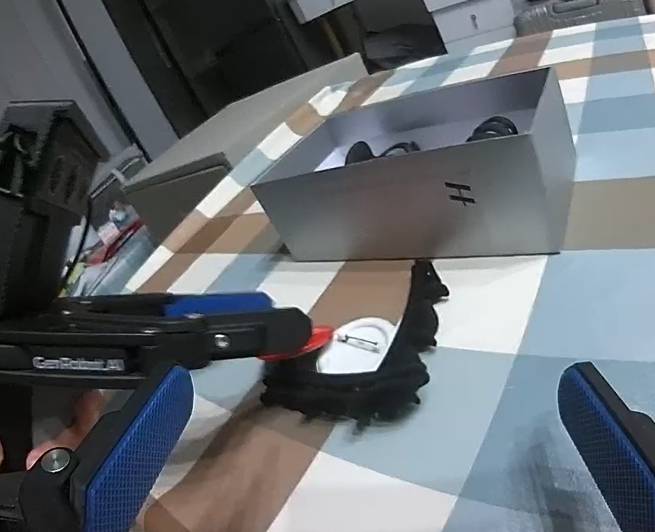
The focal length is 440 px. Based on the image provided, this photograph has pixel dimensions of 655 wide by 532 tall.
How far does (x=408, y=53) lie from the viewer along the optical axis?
1.866 m

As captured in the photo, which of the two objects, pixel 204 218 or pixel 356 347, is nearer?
pixel 356 347

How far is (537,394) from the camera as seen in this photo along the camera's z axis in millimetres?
142

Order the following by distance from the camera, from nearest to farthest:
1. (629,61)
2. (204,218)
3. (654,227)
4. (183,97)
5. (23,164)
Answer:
1. (23,164)
2. (654,227)
3. (629,61)
4. (204,218)
5. (183,97)

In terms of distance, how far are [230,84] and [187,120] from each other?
58.7cm

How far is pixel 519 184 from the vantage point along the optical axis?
6.91 inches

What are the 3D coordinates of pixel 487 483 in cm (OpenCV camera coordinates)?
(5.1, 7.3, 12.6)

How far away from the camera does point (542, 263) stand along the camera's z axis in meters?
0.191

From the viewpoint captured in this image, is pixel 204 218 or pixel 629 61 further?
pixel 204 218

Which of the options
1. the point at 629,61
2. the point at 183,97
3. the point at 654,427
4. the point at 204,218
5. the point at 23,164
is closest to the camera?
the point at 654,427

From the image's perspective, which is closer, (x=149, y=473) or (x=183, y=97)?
(x=149, y=473)

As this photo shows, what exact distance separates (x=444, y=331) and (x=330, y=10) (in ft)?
6.395

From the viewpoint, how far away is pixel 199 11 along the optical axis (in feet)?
6.690

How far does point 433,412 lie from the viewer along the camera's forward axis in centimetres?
16.1

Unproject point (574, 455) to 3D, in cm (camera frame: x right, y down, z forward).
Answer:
(7.7, 6.3, 11.6)

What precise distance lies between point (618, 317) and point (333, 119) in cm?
25.1

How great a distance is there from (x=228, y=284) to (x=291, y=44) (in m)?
1.926

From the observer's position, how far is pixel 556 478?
0.373 ft

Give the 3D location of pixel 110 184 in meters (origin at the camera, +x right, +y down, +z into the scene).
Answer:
(-0.907, -0.319, 1.646)

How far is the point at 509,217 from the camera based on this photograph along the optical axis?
0.190 meters

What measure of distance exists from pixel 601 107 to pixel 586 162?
0.280 feet

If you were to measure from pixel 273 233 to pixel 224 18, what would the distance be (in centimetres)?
211.3

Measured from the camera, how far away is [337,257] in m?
0.280
